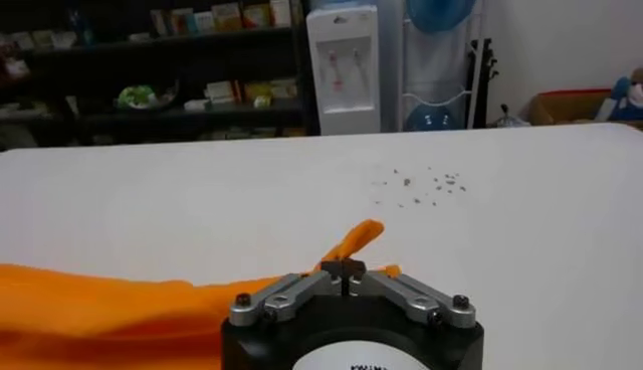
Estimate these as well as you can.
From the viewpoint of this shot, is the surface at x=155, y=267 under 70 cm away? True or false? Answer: true
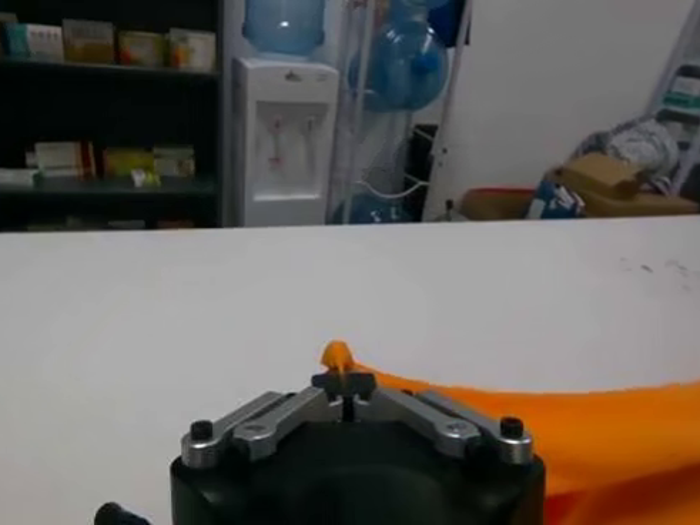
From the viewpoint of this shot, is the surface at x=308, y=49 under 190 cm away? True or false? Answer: true
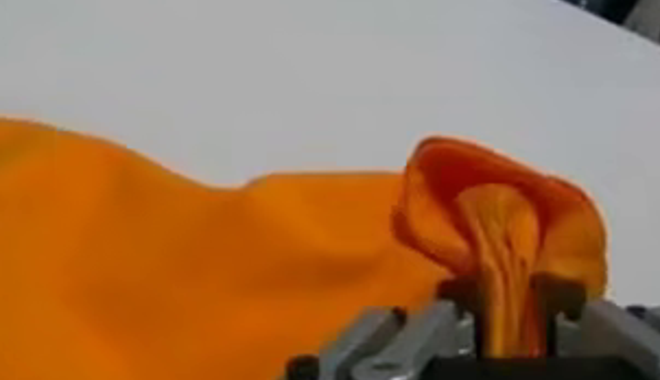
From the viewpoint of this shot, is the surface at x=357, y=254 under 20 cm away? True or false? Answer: false
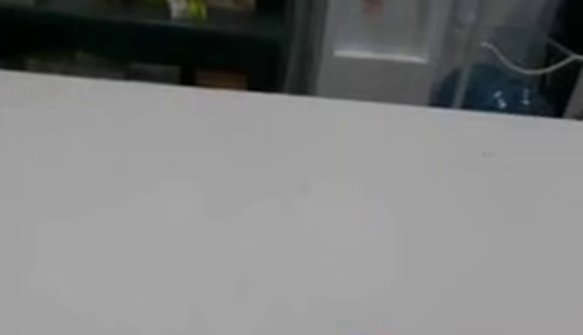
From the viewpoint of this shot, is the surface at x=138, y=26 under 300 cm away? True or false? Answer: true
